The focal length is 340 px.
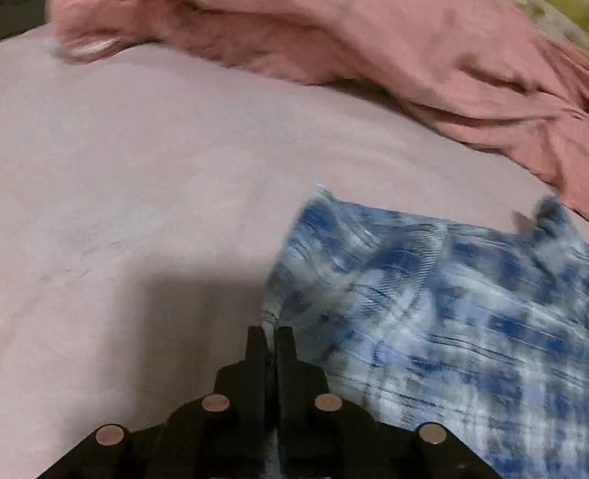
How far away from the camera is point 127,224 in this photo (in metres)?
0.160

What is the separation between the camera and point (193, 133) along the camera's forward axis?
229 millimetres

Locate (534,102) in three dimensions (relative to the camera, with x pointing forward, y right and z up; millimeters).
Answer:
(358, 338, 190)

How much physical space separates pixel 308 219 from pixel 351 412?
0.119m

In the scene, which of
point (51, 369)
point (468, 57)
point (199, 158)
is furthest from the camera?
point (468, 57)

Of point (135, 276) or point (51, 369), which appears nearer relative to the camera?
point (51, 369)

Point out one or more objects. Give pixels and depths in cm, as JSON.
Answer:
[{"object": "sheet", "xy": [43, 210], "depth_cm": 14.9}, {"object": "shirt", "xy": [514, 353], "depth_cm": 16.8}]

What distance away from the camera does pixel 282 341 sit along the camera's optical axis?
0.109 m

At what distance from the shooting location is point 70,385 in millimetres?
100

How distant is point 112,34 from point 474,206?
0.417m

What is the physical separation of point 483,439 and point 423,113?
0.328m

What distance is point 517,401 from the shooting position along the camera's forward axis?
0.146 metres

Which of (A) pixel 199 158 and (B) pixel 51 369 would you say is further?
(A) pixel 199 158

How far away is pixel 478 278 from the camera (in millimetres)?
197

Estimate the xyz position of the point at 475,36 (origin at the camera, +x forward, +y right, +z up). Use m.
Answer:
(0.298, 0.213, 0.230)

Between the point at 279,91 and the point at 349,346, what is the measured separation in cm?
26.2

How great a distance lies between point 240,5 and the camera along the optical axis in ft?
0.845

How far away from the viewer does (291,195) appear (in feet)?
0.686
